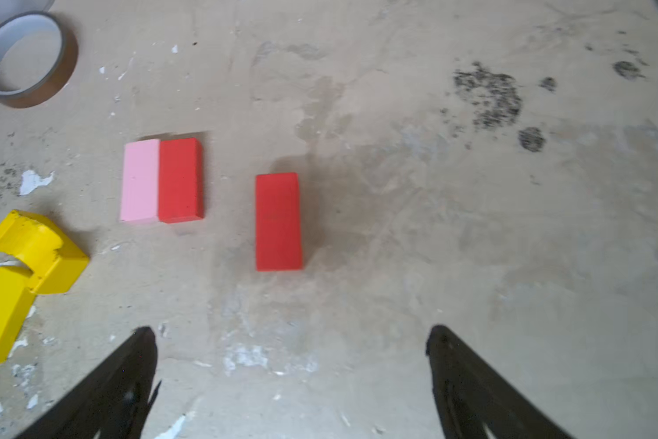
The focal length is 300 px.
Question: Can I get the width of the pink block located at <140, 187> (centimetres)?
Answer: 2.8cm

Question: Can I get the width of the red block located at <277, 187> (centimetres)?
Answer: 2.9cm

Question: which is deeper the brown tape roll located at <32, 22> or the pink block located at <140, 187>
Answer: the brown tape roll

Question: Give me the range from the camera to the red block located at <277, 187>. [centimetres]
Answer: 20.1cm

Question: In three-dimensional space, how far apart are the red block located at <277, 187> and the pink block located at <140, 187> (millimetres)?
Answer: 110mm

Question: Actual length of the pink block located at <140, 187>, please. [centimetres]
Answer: 6.1cm

